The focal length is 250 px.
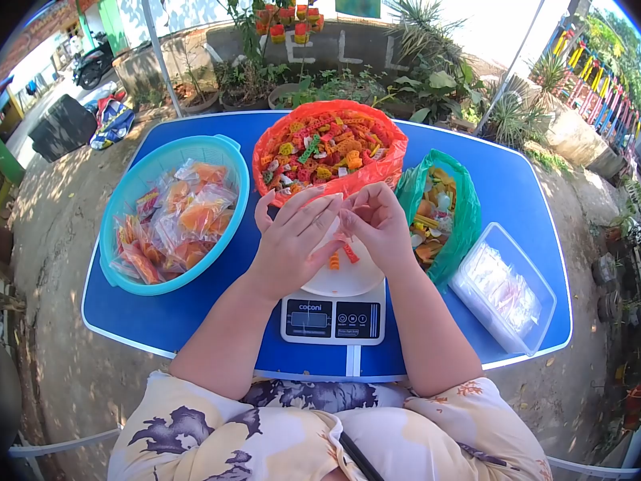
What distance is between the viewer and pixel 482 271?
390 millimetres

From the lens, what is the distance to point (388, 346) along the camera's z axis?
349 millimetres

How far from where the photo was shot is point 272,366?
0.34 m

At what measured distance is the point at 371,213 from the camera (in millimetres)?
334

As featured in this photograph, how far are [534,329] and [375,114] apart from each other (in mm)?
551

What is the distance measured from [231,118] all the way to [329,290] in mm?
579

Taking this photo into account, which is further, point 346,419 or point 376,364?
point 376,364

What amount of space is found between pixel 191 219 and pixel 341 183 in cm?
23.8

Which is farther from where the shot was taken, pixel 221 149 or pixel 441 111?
pixel 441 111

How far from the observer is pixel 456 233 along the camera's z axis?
392mm

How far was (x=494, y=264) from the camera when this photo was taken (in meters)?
0.40

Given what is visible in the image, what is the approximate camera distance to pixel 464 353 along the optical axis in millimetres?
272

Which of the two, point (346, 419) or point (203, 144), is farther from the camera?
point (203, 144)

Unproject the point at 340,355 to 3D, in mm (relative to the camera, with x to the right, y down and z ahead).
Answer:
(31, 176, 351)

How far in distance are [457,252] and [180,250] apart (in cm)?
45.5

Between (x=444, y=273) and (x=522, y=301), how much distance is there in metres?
0.18

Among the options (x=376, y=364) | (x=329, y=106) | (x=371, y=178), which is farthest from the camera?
(x=329, y=106)

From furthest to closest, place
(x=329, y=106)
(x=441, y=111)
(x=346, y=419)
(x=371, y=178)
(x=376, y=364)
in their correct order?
1. (x=441, y=111)
2. (x=329, y=106)
3. (x=371, y=178)
4. (x=376, y=364)
5. (x=346, y=419)

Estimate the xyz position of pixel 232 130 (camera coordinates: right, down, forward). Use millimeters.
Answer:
(-264, -329, 652)

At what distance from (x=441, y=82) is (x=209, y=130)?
1279 millimetres

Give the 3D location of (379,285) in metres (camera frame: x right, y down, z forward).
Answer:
(0.092, 0.070, 0.372)

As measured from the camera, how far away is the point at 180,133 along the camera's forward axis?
1.942ft

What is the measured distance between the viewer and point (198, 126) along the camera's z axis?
0.60 meters
